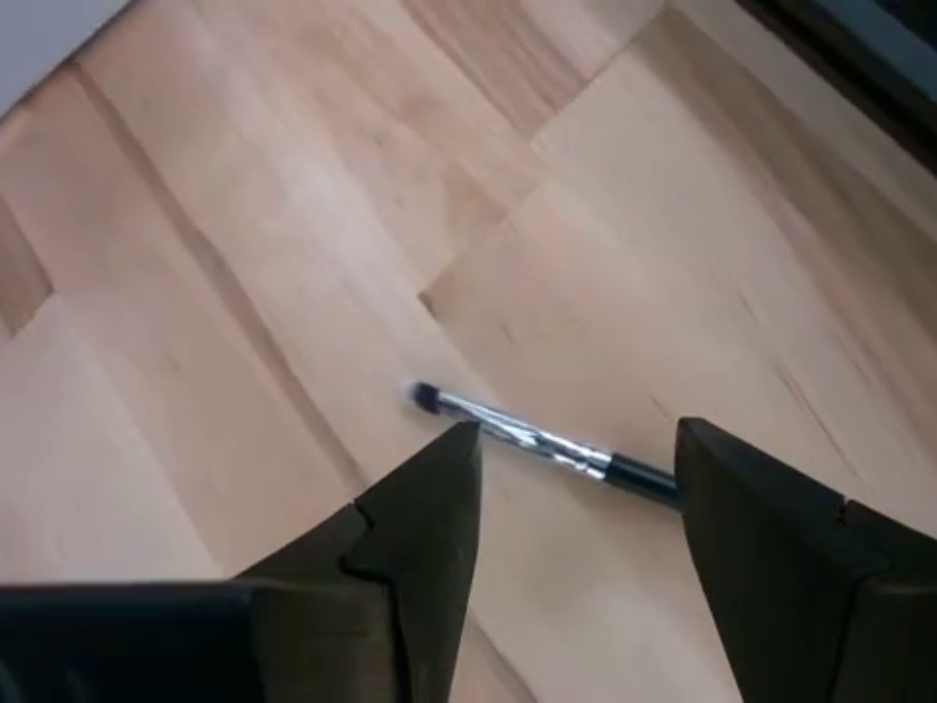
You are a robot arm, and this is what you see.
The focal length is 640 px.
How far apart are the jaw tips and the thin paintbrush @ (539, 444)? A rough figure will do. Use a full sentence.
The distance from the fingertips to the thin paintbrush @ (539, 444) is 3 cm.
